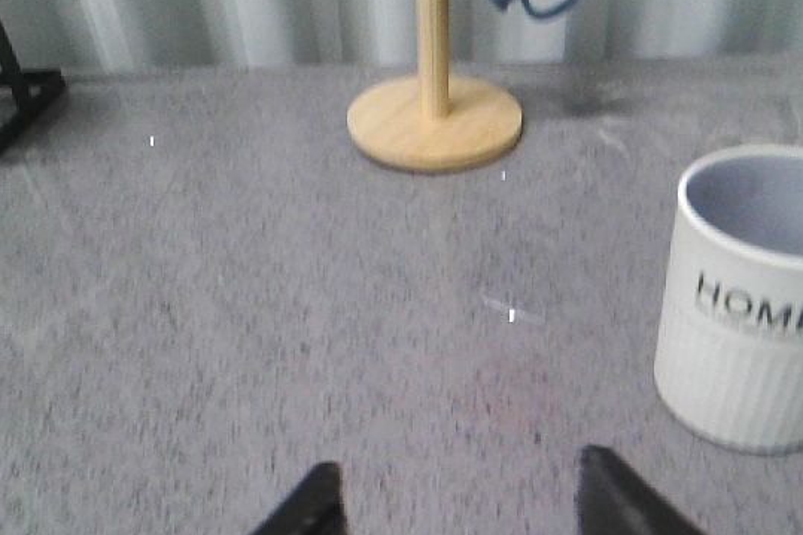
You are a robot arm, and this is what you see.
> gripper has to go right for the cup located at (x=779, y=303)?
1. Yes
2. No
1.
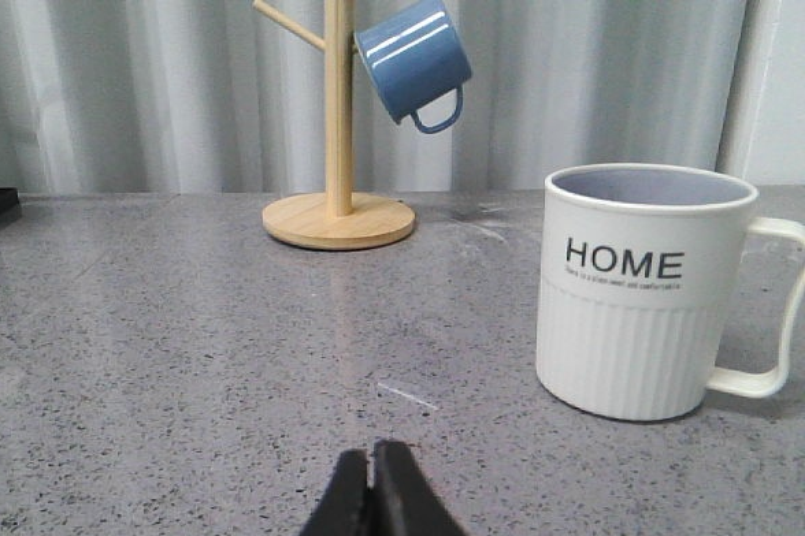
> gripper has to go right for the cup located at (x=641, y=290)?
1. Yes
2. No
1.
